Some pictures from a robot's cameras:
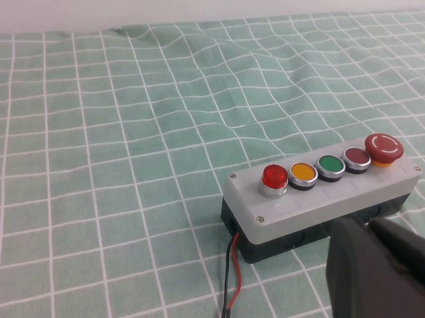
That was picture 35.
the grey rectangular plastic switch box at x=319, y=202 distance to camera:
384 millimetres
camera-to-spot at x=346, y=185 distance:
401 millimetres
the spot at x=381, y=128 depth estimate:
571 millimetres
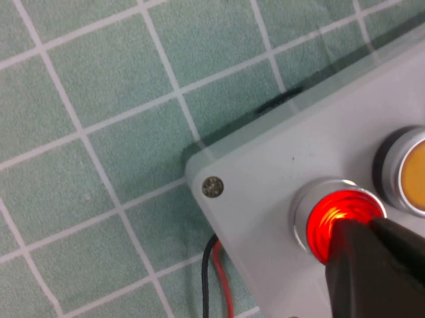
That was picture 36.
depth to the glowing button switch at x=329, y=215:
118 millimetres
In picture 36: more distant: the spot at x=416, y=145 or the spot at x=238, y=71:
the spot at x=238, y=71
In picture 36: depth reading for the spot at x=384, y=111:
130 millimetres
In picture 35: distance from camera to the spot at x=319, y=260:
411 millimetres
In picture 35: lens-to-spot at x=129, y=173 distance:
483 millimetres
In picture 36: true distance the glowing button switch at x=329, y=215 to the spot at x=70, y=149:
119 millimetres
